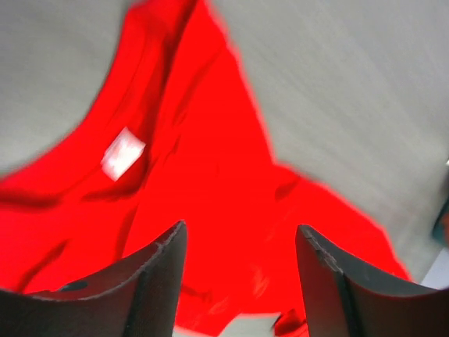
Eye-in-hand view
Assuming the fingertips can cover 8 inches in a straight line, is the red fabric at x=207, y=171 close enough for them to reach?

Yes

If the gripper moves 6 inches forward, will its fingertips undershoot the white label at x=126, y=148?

No

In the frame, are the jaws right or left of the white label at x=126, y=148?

Right

